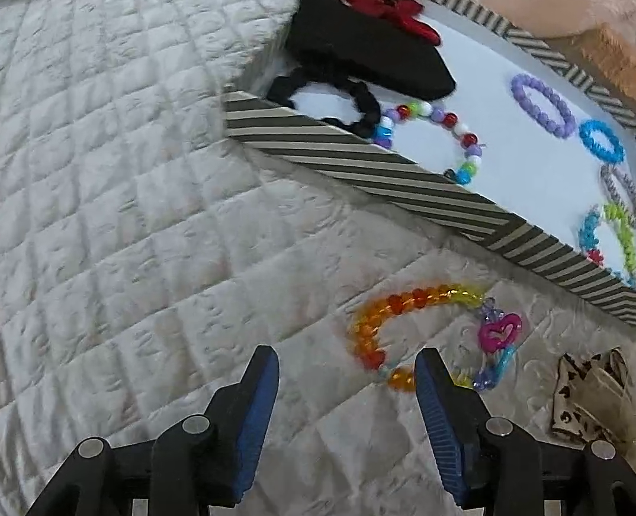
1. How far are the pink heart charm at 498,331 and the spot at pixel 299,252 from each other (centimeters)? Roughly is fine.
Roughly 10 centimeters in a straight line.
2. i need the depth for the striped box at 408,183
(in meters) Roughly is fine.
I'd say 0.16 meters.
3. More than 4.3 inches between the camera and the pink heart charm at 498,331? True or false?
true
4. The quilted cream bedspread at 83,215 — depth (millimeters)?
That's 153 millimeters.
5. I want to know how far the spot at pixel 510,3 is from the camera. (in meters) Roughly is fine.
That's 0.28 meters.
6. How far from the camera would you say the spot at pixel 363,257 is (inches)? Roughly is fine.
The camera is 7 inches from the spot at pixel 363,257.
